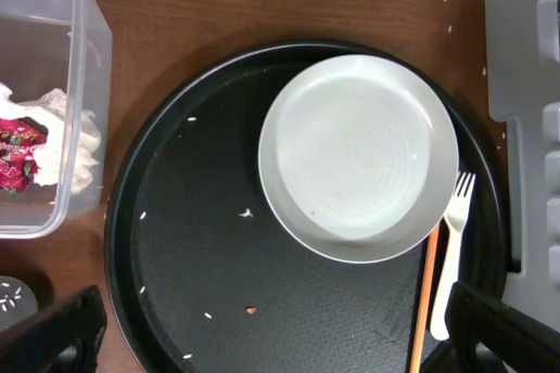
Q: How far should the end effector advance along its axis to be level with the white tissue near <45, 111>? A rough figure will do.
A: 20 centimetres
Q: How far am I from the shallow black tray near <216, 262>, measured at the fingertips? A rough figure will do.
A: 23 centimetres
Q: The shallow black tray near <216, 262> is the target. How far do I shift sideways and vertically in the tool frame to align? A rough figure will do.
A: 5 centimetres left, 13 centimetres down
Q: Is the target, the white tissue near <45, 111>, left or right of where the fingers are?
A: left
